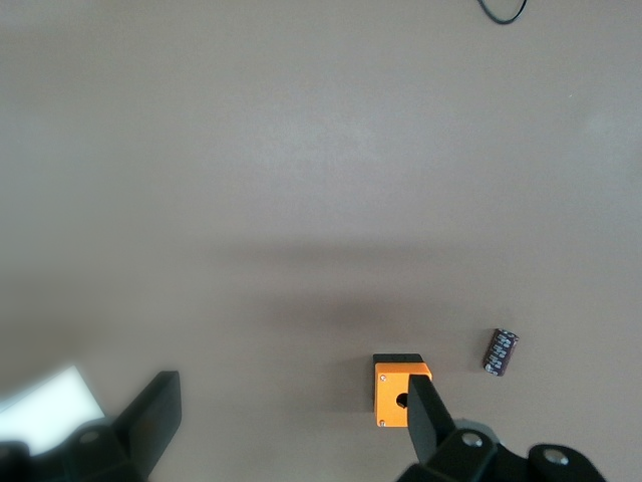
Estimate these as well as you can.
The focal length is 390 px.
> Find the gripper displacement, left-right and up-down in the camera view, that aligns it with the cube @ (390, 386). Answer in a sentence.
To aim the arm at the cube @ (390, 386), jog it 0.104 m right and 0.173 m down.
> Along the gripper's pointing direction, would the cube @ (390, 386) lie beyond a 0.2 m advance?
yes
